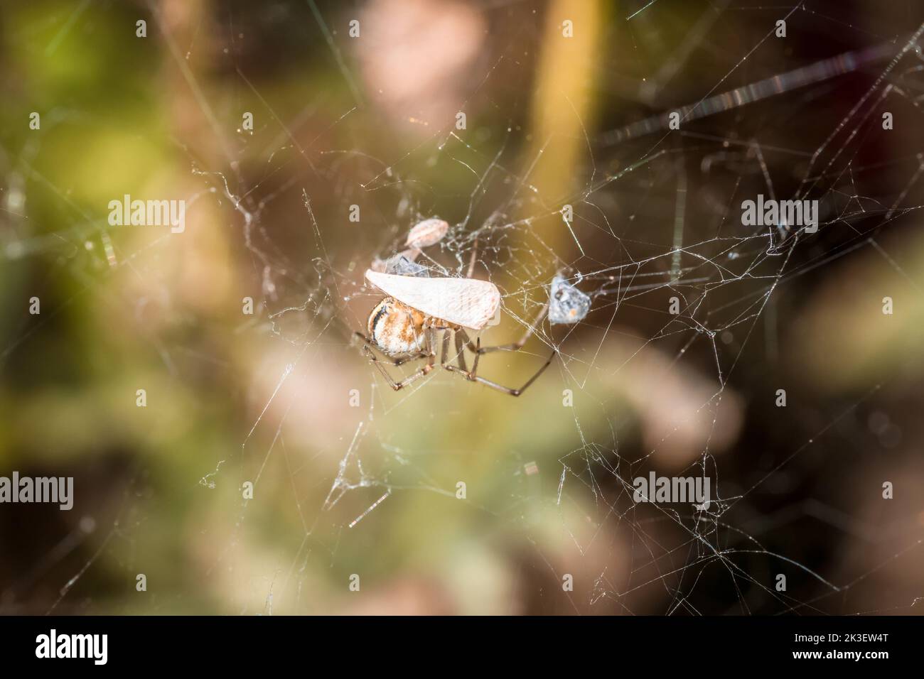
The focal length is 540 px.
What's the depth of the white insect wing at [443, 297] in this frame?
About 30 millimeters.
